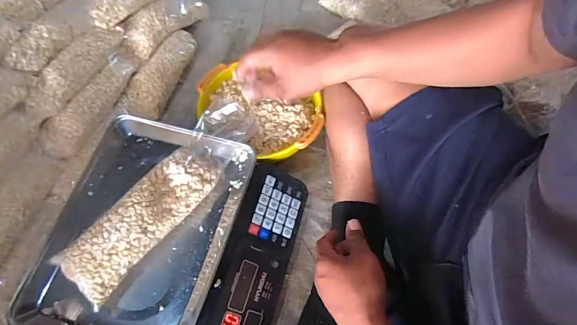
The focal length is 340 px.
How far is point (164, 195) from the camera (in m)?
0.425
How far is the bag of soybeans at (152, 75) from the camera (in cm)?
68.7
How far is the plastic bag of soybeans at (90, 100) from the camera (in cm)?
60.9
